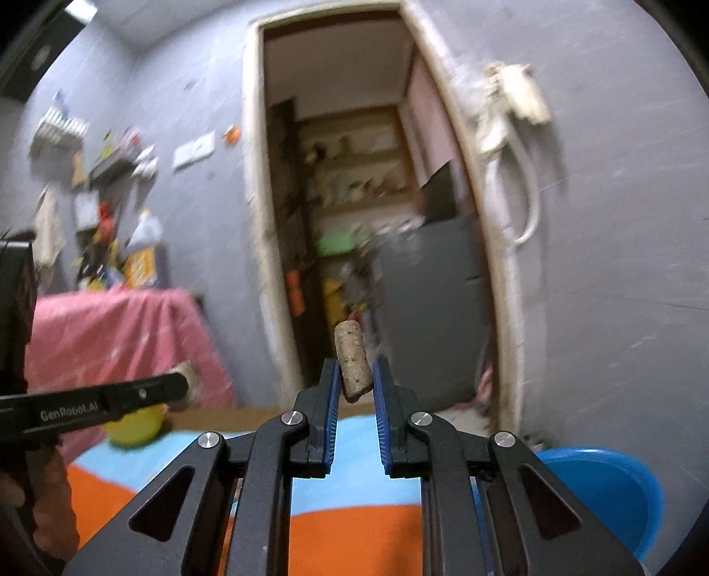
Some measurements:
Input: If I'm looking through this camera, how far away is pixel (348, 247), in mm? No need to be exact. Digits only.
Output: 1866
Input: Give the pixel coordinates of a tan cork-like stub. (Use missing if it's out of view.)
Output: (352, 361)
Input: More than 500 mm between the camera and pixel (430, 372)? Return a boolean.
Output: true
